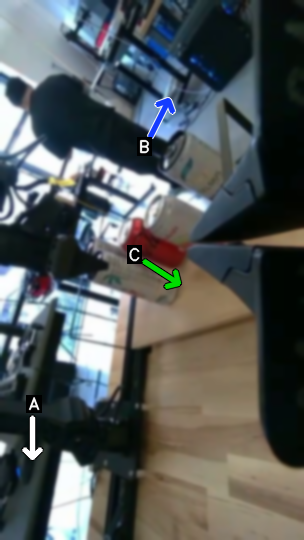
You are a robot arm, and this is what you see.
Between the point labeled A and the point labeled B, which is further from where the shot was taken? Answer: I'd go with the point labeled B.
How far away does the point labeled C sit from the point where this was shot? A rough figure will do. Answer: Roughly 51 centimeters from the viewpoint.
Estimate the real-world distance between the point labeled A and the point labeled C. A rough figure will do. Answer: 74 centimeters or so.
